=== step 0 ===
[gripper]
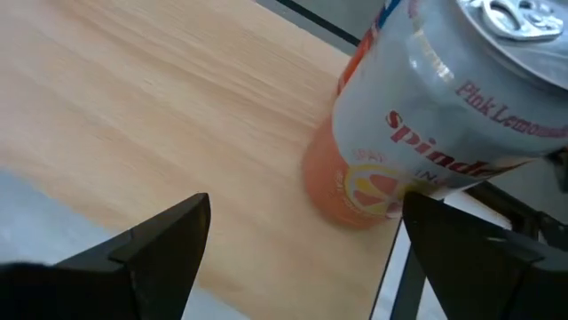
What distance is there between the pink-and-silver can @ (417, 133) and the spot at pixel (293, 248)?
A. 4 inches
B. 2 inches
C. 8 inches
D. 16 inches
A
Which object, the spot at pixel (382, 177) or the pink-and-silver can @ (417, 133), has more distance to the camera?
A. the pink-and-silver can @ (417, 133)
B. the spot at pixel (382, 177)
B
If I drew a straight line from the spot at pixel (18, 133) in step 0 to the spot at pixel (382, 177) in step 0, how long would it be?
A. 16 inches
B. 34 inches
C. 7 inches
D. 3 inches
C
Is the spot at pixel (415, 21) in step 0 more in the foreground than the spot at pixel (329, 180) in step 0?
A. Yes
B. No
A
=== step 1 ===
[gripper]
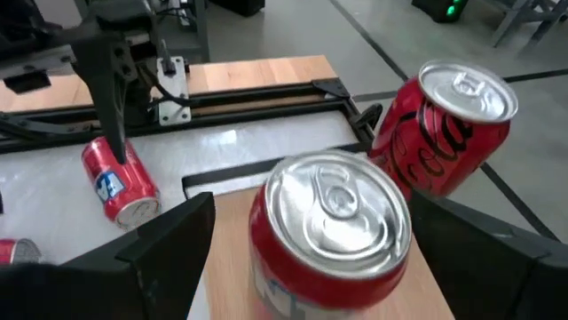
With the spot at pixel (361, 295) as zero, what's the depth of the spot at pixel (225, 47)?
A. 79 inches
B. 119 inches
A
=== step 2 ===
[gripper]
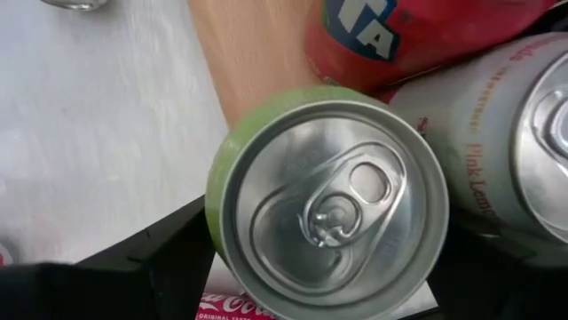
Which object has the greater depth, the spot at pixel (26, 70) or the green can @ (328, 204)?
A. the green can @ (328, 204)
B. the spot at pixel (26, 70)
B
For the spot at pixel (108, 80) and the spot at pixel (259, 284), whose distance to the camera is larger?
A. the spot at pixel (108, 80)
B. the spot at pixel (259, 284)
A
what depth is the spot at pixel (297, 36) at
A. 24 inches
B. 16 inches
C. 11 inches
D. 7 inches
D
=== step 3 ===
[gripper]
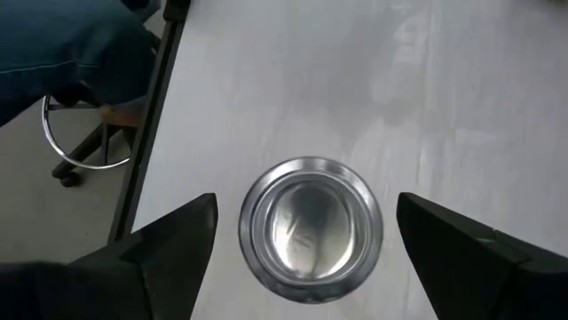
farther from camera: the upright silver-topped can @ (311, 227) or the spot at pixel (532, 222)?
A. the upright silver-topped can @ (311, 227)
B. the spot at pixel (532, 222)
B
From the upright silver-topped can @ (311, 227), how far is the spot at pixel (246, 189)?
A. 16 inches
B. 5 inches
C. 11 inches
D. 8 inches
B
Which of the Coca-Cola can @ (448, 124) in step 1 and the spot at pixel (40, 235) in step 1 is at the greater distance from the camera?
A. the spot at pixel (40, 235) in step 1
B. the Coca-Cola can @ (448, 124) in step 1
A
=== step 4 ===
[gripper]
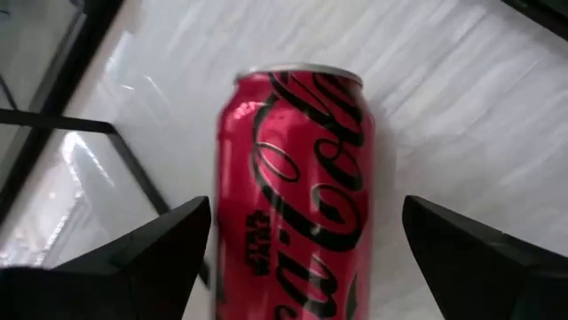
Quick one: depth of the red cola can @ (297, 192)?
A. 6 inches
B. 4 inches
B
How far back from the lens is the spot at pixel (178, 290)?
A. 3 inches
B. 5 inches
A
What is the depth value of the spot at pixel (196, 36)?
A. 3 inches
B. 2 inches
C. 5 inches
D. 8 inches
D
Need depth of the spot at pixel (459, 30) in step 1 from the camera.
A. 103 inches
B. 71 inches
A
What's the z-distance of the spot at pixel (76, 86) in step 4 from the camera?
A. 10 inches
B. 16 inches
A
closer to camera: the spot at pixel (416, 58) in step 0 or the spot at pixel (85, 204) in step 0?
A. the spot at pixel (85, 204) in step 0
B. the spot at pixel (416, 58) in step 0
B
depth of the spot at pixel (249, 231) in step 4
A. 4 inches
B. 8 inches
A
